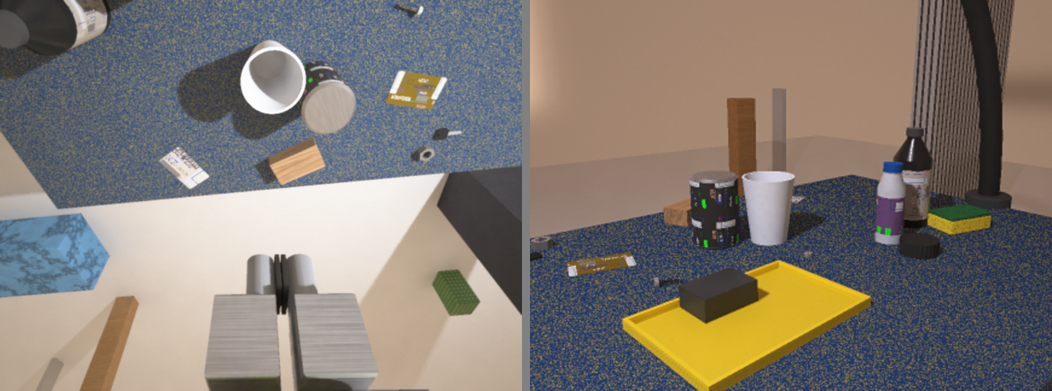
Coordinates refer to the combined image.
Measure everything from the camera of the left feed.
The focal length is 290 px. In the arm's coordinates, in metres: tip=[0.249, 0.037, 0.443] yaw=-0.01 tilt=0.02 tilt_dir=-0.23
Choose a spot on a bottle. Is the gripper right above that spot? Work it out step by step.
Bottle: pixel (51, 24)
Spot straight below the gripper: (258, 55)
Gap right in the picture ≈ -0.215 m
Gap up in the picture ≈ 0.060 m
Picture right, in the arm's axes = (cos(yaw), sin(yaw)) = (cos(-0.01), sin(-0.01)) = (1.000, -0.010)
Picture up, in the arm's axes = (-sin(yaw), cos(yaw)) = (0.010, 1.000)
Move = gap right * picture right + gap up * picture up = -0.215 * (1.000, -0.010) + 0.060 * (0.010, 1.000) = (-0.214, 0.062) m
Goal = tip + move = (0.249, 0.037) + (-0.214, 0.062) = (0.035, 0.099) m
Length of the move = sqrt((-0.214)^2 + 0.062^2) = 0.223 m
Lined up (within 0.02 m)? 0.223 >= 0.02, so no
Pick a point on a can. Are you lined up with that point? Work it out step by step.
Can: pixel (326, 99)
Spot straight below the gripper: (258, 55)
Gap right in the picture ≈ 0.087 m
Gap up in the picture ≈ -0.029 m
Picture right, in the arm's axes = (cos(yaw), sin(yaw)) = (cos(-0.01), sin(-0.01)) = (1.000, -0.010)
Picture up, in the arm's axes = (-sin(yaw), cos(yaw)) = (0.010, 1.000)
Move = gap right * picture right + gap up * picture up = 0.087 * (1.000, -0.010) + (-0.029) * (0.010, 1.000) = (0.087, -0.030) m
Goal = tip + move = (0.249, 0.037) + (0.087, -0.030) = (0.336, 0.007) m
Length of the move = sqrt(0.087^2 + (-0.030)^2) = 0.092 m
Lined up (within 0.02 m)? 0.092 >= 0.02, so no
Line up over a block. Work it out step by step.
Block: pixel (296, 161)
Spot straight below the gripper: (258, 55)
Gap right in the picture ≈ 0.071 m
Gap up in the picture ≈ -0.175 m
Picture right, in the arm's axes = (cos(yaw), sin(yaw)) = (cos(-0.01), sin(-0.01)) = (1.000, -0.010)
Picture up, in the arm's axes = (-sin(yaw), cos(yaw)) = (0.010, 1.000)
Move = gap right * picture right + gap up * picture up = 0.071 * (1.000, -0.010) + (-0.175) * (0.010, 1.000) = (0.069, -0.176) m
Goal = tip + move = (0.249, 0.037) + (0.069, -0.176) = (0.318, -0.139) m
Length of the move = sqrt(0.069^2 + (-0.176)^2) = 0.189 m
Lined up to begin with (within 0.02 m)? 0.189 >= 0.02, so no
